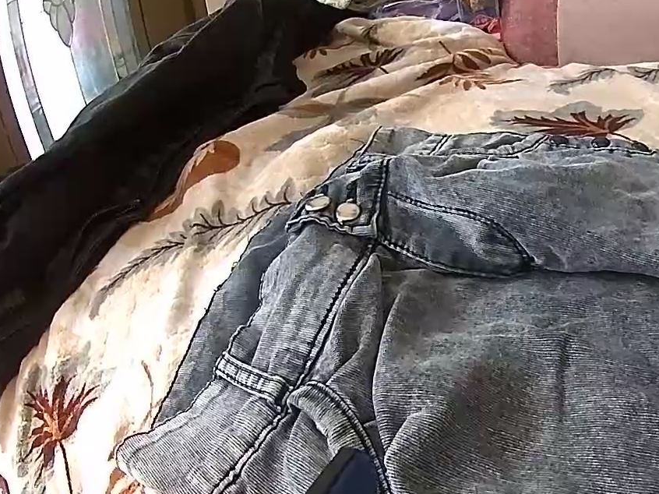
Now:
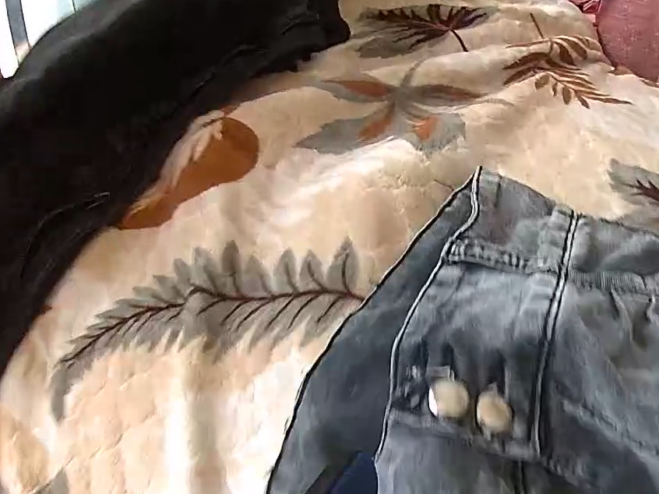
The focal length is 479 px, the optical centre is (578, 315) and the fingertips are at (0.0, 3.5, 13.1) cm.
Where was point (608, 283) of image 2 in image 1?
[454, 151]
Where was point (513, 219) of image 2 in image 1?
[403, 146]
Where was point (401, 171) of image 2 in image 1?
[327, 137]
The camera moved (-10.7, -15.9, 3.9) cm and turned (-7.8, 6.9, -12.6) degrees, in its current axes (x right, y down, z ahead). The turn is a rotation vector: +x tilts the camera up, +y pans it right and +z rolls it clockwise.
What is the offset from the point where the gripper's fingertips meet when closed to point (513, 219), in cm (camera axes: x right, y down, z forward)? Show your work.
Same point in image 1: (403, 146)
Lens distortion: too large to triangulate
Depth ≈ 27.3 cm
Right of the camera = (x − centre x) × depth / focal length = (513 − 578) × 27.3 / 479 = -3.7 cm
Down from the camera = (y − centre y) × depth / focal length = (219 − 315) × 27.3 / 479 = -5.5 cm
Offset = (right, down, depth) − fingertips = (-3.7, -5.5, 27.3) − (0.0, 3.5, 13.1) = (-3.7, -9.0, 14.2) cm
Between the fingers? no
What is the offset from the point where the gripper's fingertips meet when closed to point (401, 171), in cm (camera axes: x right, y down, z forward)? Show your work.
Same point in image 1: (327, 137)
Lens distortion: too large to triangulate
Depth ≈ 25.6 cm
Right of the camera ≈ -10.3 cm
Down from the camera ≈ -8.4 cm
Offset = (right, down, depth) − fingertips = (-10.3, -8.4, 25.6) − (0.0, 3.5, 13.1) = (-10.3, -11.9, 12.5) cm
Between the fingers? no
